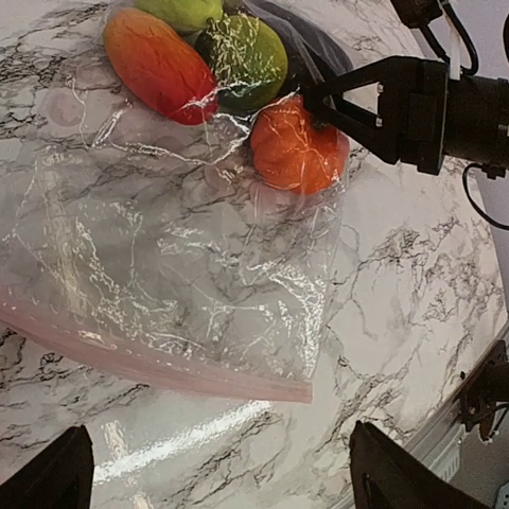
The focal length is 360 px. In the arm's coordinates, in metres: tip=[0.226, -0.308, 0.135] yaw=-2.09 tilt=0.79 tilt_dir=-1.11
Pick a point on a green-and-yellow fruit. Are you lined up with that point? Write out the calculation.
Green-and-yellow fruit: at (243, 50)
Where the gripper would land if it went straight down: (120, 390)
Error right in the image ≈ 0.056 m
Error up in the image ≈ 0.221 m
Image right, in the arm's axes = (cos(yaw), sin(yaw)) = (cos(-2.09), sin(-2.09)) = (-0.496, -0.868)
Image up, in the arm's axes = (-sin(yaw), cos(yaw)) = (0.868, -0.496)
Move = error right * image right + error up * image up = 0.056 * (-0.496, -0.868) + 0.221 * (0.868, -0.496) = (0.164, -0.158) m
Target = tip + move = (0.226, -0.308) + (0.164, -0.158) = (0.390, -0.466) m
Length of the move = sqrt(0.164^2 + (-0.158)^2) = 0.228 m
Lined up (within 0.02 m)? 0.228 >= 0.02, so no
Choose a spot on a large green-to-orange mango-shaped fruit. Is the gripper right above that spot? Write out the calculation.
Large green-to-orange mango-shaped fruit: at (167, 74)
Where the gripper would land if it went straight down: (120, 390)
Error right in the image ≈ 0.009 m
Error up in the image ≈ 0.198 m
Image right, in the arm's axes = (cos(yaw), sin(yaw)) = (cos(-2.09), sin(-2.09)) = (-0.496, -0.868)
Image up, in the arm's axes = (-sin(yaw), cos(yaw)) = (0.868, -0.496)
Move = error right * image right + error up * image up = 0.009 * (-0.496, -0.868) + 0.198 * (0.868, -0.496) = (0.167, -0.106) m
Target = tip + move = (0.226, -0.308) + (0.167, -0.106) = (0.393, -0.414) m
Length of the move = sqrt(0.167^2 + (-0.106)^2) = 0.198 m
Lined up (within 0.02 m)? 0.198 >= 0.02, so no
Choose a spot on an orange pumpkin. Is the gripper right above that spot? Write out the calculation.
Orange pumpkin: at (299, 158)
Where the gripper would land if it went straight down: (120, 390)
Error right in the image ≈ 0.113 m
Error up in the image ≈ 0.158 m
Image right, in the arm's axes = (cos(yaw), sin(yaw)) = (cos(-2.09), sin(-2.09)) = (-0.496, -0.868)
Image up, in the arm's axes = (-sin(yaw), cos(yaw)) = (0.868, -0.496)
Move = error right * image right + error up * image up = 0.113 * (-0.496, -0.868) + 0.158 * (0.868, -0.496) = (0.081, -0.176) m
Target = tip + move = (0.226, -0.308) + (0.081, -0.176) = (0.307, -0.484) m
Length of the move = sqrt(0.081^2 + (-0.176)^2) = 0.194 m
Lined up (within 0.02 m)? 0.194 >= 0.02, so no
